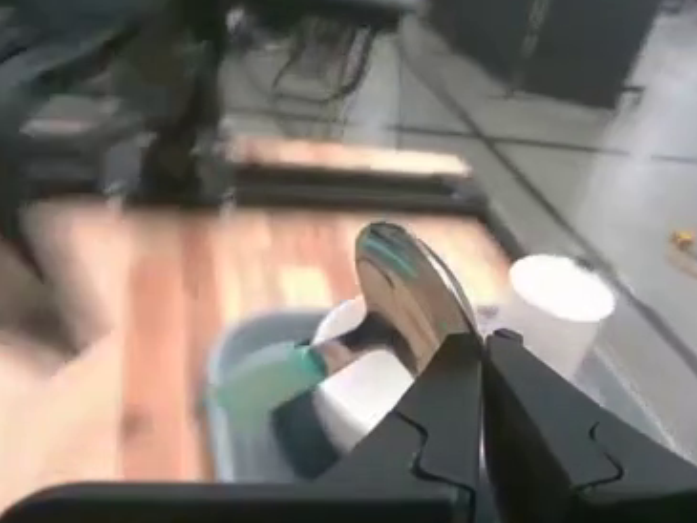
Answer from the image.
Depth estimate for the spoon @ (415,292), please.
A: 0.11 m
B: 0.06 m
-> A
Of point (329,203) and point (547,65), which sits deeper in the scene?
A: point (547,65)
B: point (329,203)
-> A
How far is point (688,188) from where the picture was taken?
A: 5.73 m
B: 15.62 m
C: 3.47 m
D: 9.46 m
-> C
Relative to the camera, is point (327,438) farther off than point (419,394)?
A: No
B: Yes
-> B
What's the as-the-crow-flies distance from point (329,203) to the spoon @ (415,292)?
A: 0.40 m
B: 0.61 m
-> B
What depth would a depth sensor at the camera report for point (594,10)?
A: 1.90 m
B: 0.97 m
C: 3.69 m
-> C
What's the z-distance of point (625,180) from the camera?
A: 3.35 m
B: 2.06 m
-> A
